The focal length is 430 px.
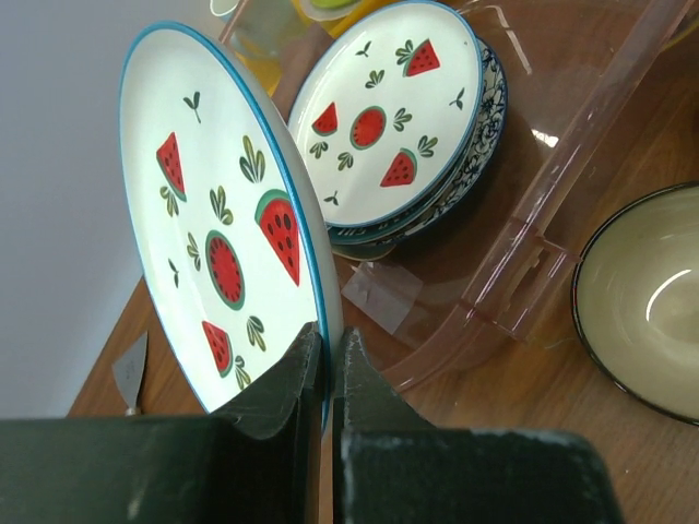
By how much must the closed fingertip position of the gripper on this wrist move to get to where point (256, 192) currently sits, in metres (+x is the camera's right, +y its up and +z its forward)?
(-0.031, 0.053, 0.018)

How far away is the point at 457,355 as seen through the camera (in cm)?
18.9

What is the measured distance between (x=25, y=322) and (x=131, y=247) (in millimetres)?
172

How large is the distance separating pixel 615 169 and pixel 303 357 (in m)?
0.31

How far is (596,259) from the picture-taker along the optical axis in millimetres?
254

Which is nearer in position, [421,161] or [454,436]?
[454,436]

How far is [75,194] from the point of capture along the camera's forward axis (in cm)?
56.9

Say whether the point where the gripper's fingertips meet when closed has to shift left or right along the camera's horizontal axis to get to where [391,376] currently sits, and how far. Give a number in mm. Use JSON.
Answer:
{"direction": "right", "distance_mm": 24}

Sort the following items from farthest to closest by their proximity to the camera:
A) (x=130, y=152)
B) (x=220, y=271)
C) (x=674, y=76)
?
(x=674, y=76), (x=130, y=152), (x=220, y=271)

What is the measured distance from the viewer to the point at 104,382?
2.035 feet

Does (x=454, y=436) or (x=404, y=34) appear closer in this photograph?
(x=454, y=436)

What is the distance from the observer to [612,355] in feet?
0.81

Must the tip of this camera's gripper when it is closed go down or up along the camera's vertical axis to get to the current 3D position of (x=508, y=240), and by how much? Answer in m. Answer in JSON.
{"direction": "up", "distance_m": 0.035}

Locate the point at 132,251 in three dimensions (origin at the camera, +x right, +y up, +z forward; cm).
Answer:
(-34.4, 2.1, 65.1)

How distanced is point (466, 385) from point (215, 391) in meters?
0.19

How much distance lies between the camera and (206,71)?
16.2 cm

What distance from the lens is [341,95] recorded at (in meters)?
0.40

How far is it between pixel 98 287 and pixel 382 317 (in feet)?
1.59

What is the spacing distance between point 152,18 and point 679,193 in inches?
24.08

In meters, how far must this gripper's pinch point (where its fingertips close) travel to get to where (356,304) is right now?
0.26

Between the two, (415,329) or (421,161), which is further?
(415,329)

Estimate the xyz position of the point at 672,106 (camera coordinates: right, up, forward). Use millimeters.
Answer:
(229, 115, 305)

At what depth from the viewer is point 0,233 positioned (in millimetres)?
532

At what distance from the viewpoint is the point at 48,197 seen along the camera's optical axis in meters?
0.55

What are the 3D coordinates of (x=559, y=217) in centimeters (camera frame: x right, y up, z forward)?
(15.8, 3.7, 32.9)

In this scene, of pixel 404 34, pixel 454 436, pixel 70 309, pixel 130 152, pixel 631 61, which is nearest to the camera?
pixel 454 436

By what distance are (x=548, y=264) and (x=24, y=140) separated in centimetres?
60.5
